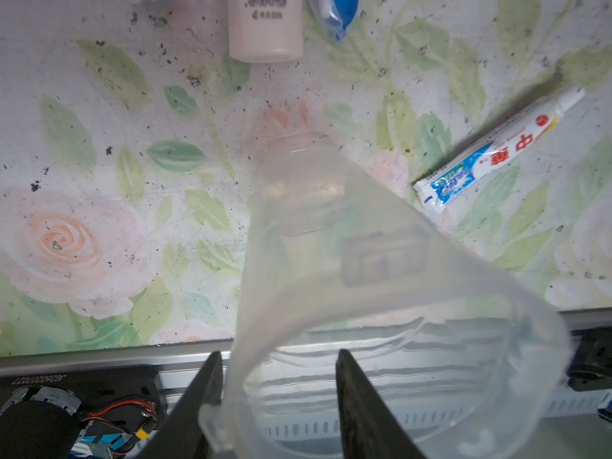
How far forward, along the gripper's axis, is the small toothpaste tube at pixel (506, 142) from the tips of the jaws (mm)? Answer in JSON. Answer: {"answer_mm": 105}
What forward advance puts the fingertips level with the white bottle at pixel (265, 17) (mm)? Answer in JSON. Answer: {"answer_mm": 91}
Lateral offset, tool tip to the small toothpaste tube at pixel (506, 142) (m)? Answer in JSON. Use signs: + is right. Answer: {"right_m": 0.141}
